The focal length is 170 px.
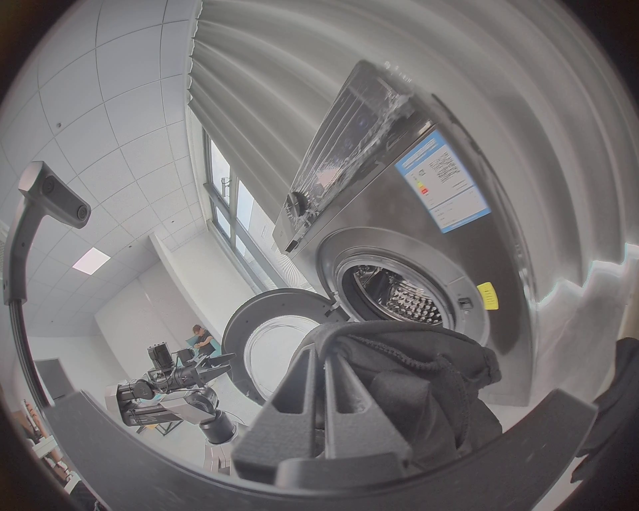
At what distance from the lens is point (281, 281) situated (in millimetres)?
2904

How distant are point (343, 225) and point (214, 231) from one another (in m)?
4.058

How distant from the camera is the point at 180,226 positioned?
9.454 feet

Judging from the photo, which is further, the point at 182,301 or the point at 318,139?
the point at 182,301

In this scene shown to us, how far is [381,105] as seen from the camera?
14.9 centimetres

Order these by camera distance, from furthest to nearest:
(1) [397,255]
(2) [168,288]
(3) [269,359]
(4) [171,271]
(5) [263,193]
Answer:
1. (2) [168,288]
2. (4) [171,271]
3. (5) [263,193]
4. (3) [269,359]
5. (1) [397,255]

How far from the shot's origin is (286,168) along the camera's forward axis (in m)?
0.935

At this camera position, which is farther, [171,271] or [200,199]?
[200,199]

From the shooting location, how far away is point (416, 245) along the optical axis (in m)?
0.241

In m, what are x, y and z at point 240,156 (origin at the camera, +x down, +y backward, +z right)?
(-0.741, -1.125, -0.597)

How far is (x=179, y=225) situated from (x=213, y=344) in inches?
95.01

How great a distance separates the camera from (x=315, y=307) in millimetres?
534

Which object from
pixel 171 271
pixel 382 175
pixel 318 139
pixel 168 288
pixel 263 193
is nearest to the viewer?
pixel 382 175

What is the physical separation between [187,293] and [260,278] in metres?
1.496

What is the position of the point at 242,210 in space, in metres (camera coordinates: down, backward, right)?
(-0.678, -2.427, -1.159)

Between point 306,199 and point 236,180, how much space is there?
2056 mm

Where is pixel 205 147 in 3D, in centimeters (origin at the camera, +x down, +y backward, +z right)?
(-157.3, -198.3, -166.9)

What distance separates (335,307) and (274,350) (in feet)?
0.790

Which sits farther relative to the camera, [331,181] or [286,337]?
[286,337]

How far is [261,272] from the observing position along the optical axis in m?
3.404

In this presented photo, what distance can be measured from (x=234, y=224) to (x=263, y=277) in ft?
4.152

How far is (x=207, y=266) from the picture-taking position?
339.6 cm

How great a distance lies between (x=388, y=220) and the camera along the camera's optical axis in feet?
0.817
